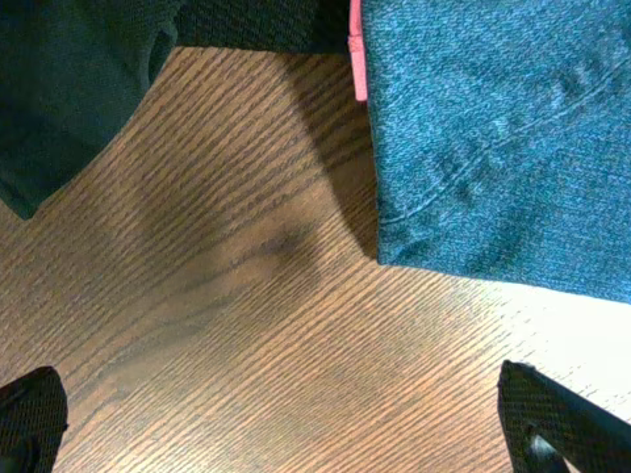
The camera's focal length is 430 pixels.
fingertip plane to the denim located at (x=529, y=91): 2.1 inches.
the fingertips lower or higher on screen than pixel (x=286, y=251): Lower.
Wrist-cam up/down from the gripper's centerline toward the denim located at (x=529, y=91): Up.
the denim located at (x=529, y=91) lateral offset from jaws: Right by 2.9 inches.
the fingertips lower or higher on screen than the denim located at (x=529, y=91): Lower.
